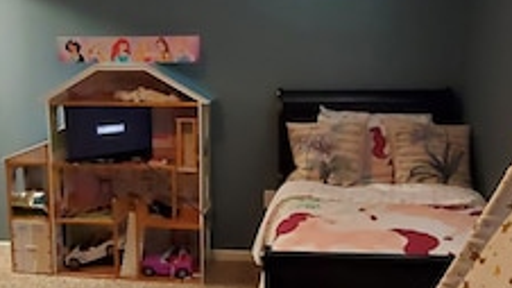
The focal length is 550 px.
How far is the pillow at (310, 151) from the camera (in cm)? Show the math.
Edges: (307, 122), (307, 180)
Physical span ~ 30.8 cm
Span in the image = 180 - 122 = 58 px
Distance from the camera = focal length * physical span / span in the image = 550 * 30.8 / 58 = 292.1 cm
